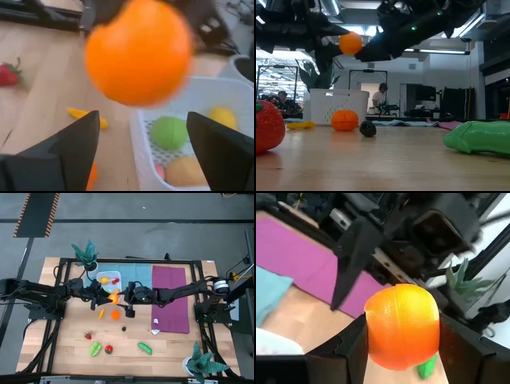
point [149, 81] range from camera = 76 millimetres
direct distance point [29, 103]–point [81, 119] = 230 millimetres
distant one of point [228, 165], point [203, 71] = point [203, 71]
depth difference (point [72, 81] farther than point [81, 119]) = 238 millimetres
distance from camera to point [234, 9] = 3038 millimetres
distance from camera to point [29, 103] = 280 millimetres
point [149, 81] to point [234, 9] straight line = 3802 millimetres
